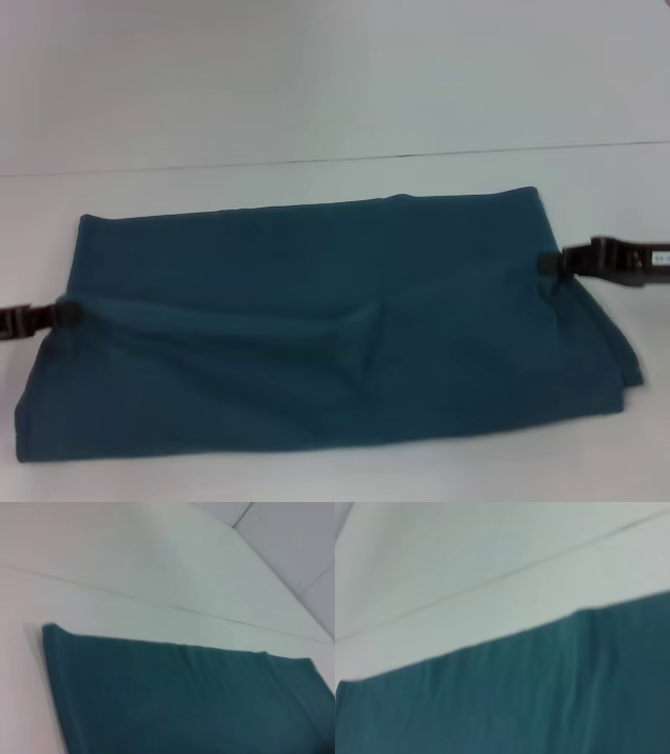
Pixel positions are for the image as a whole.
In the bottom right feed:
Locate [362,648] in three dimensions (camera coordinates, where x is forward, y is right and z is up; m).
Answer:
(0.658, -0.191, -0.028)

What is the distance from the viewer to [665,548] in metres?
0.367

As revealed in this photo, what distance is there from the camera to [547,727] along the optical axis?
1.172ft

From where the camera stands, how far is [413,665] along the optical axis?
53.4 cm

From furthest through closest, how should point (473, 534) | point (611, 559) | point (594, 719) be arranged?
point (473, 534) > point (611, 559) > point (594, 719)

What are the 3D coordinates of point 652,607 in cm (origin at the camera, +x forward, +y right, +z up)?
(34.7, 10.4, 1.4)

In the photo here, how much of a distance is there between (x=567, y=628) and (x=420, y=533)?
1.280ft

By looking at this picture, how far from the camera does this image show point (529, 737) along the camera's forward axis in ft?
1.196

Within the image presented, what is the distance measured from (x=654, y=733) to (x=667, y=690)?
2.8cm

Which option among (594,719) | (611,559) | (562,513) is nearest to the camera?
(594,719)

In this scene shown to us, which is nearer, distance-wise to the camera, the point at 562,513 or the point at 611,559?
the point at 611,559

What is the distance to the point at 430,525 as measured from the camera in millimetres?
704

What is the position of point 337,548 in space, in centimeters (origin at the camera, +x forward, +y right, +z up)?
(98.9, -33.8, 16.3)

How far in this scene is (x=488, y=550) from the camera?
21.58 inches

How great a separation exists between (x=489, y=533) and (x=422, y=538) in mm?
169

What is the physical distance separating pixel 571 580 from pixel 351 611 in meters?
0.448

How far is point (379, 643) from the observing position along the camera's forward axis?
24.64 inches

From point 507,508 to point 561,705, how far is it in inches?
11.35

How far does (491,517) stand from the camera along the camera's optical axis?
58.3 cm

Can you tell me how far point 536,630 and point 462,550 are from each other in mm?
213

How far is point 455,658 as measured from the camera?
48.5cm

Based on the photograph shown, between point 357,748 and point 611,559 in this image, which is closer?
point 611,559

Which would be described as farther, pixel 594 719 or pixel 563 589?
pixel 563 589
